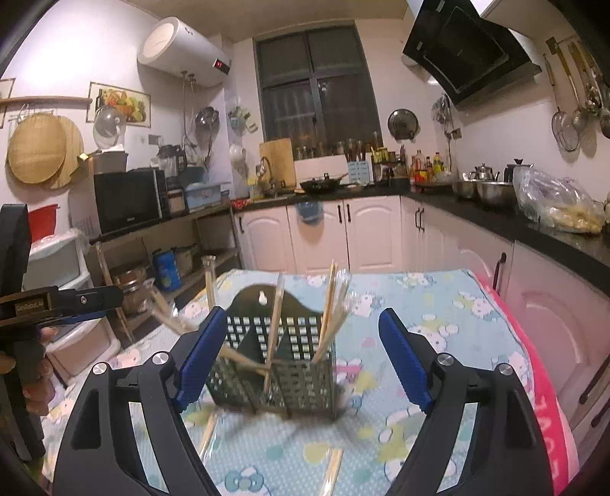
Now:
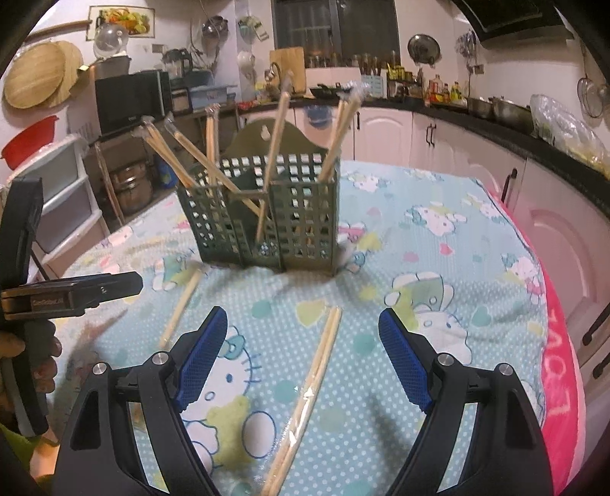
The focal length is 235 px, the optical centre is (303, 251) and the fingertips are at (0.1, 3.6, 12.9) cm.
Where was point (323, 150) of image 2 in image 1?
[318, 314]
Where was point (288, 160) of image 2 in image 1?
[286, 322]
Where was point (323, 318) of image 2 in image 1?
[327, 458]
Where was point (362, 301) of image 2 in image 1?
[360, 440]
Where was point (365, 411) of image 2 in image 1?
out of view
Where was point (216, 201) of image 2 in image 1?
[225, 367]
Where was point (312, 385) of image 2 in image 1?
out of view
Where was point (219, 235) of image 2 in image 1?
[230, 389]
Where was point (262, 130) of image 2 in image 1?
[260, 295]
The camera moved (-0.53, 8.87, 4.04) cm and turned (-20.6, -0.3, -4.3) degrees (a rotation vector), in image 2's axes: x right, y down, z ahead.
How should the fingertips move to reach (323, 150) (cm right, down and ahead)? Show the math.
In image 1: (318, 314)
Lens distortion: too large to triangulate
Depth ≈ 24.7 cm
Right of the camera ≈ 2.3 cm
Down from the camera ≈ -11.3 cm
Offset = (right, down, depth) - fingertips = (2.3, -11.3, 24.7) - (0.1, 3.6, 12.9) = (2.2, -14.9, 11.8) cm
Would closing now pinch that exact spot? no
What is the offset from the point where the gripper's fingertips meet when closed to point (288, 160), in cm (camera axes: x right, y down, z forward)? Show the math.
In image 1: (286, 322)
Lens distortion: too large to triangulate
Depth ≈ 26.2 cm
Right of the camera ≈ -1.7 cm
Down from the camera ≈ -10.6 cm
Offset = (right, down, depth) - fingertips = (-1.7, -10.6, 26.2) - (0.1, 3.6, 12.9) = (-1.8, -14.2, 13.3) cm
Would closing now pinch that exact spot? no
